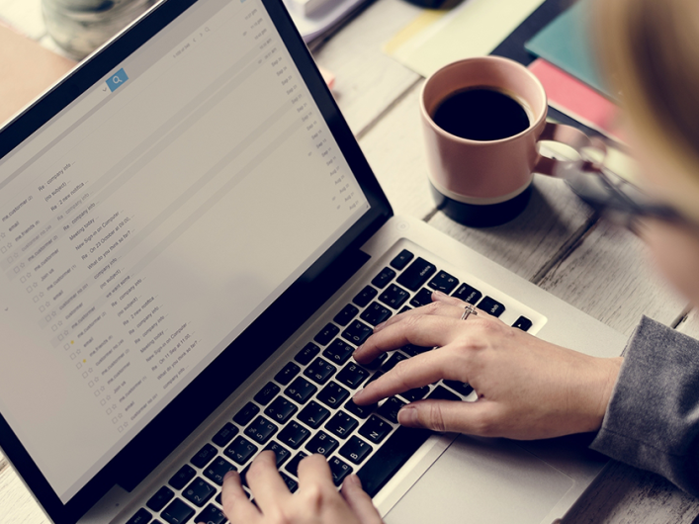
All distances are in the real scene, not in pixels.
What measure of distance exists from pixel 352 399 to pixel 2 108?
524mm

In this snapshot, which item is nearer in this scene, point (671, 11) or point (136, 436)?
point (671, 11)

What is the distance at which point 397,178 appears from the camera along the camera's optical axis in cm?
75

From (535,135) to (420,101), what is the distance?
0.11m

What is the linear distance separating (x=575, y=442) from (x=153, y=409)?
0.36 m

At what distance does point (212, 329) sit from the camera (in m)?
0.56

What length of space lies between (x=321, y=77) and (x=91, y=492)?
15.8 inches

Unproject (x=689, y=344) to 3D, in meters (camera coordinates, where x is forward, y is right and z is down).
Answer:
(0.55, 0.29, 0.07)

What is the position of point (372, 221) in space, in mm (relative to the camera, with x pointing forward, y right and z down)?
(653, 23, -41)

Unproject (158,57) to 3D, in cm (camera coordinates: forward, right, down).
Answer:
(50, -15, -16)

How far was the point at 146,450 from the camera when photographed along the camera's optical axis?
535 millimetres

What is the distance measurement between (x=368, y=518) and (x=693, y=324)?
14.9 inches

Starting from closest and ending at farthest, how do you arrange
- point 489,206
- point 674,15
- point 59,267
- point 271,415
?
point 674,15, point 59,267, point 271,415, point 489,206

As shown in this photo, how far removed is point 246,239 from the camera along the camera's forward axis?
563 millimetres

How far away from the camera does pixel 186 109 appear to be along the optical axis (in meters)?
0.52

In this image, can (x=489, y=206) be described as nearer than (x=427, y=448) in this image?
No

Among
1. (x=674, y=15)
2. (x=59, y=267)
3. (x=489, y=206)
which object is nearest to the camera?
(x=674, y=15)

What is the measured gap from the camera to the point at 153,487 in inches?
21.2

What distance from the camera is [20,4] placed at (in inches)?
35.9

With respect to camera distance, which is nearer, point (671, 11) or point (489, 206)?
point (671, 11)

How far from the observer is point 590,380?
540 mm

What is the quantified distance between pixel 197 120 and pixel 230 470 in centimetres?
29

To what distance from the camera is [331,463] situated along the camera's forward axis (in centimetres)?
54
